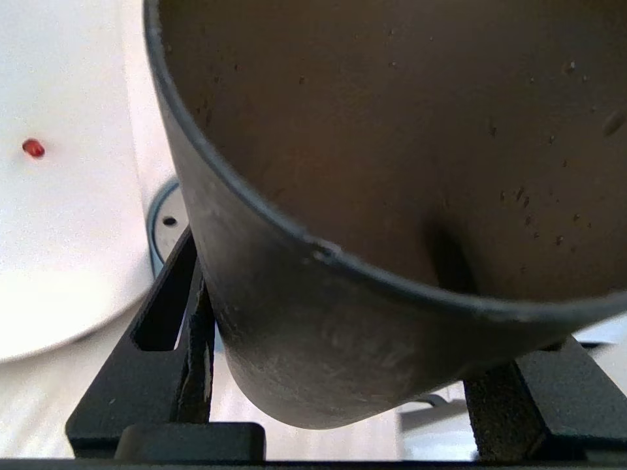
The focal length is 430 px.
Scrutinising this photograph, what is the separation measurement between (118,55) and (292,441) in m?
0.209

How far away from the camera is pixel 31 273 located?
198mm

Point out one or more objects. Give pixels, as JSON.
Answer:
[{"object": "cup", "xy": [368, 327]}]

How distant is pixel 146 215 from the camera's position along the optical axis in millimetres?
227

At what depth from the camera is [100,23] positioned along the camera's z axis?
0.493 ft

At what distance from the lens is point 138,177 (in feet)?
0.674

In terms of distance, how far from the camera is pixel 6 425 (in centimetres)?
21.2

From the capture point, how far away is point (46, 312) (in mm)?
215

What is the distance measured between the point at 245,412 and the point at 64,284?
12.2cm

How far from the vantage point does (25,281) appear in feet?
0.650

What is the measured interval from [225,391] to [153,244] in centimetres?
9.6

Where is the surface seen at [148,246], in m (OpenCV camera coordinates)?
(-0.094, 0.006, 0.238)

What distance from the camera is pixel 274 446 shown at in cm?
23.4

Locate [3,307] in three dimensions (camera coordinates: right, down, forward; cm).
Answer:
(-15.4, 3.6, 20.2)
